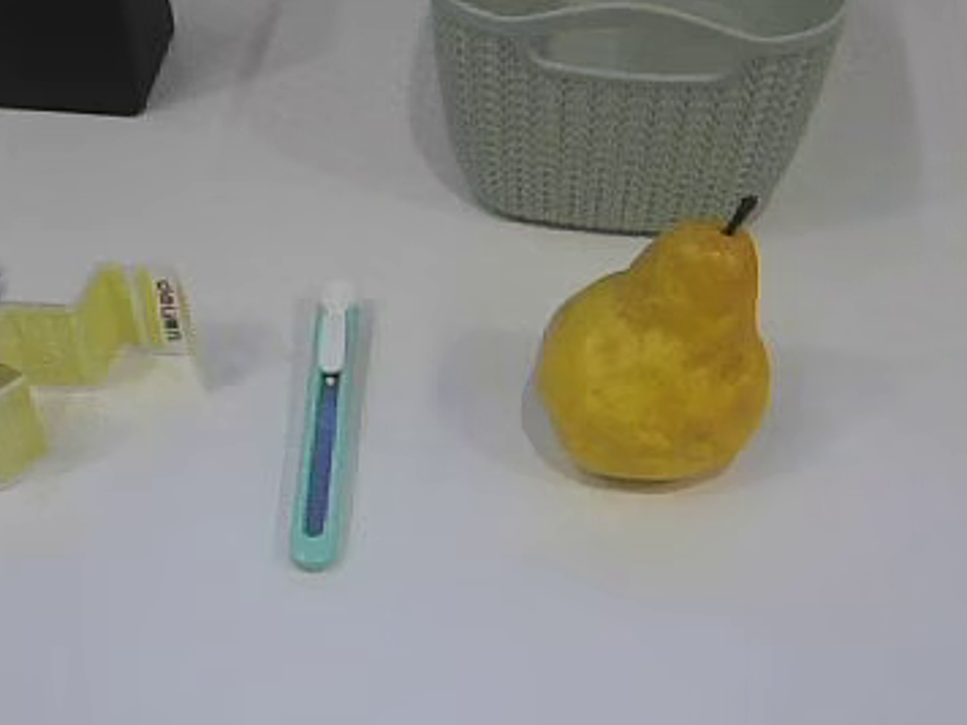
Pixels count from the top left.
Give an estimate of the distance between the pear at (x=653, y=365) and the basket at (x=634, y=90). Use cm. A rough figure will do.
12 centimeters

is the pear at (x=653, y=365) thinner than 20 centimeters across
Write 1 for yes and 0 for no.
1

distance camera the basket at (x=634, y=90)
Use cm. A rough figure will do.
46 centimeters

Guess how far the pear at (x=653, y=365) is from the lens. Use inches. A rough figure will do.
16 inches

